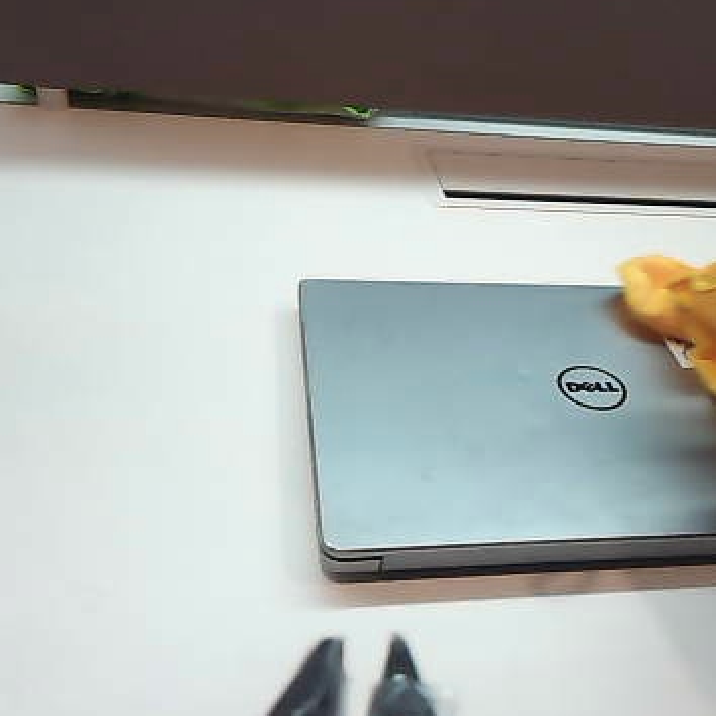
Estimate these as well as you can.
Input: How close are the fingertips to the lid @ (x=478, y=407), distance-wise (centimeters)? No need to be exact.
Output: approx. 40 cm
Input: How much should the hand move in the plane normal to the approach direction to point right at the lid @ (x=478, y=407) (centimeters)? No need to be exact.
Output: 2 cm to the right, 21 cm down
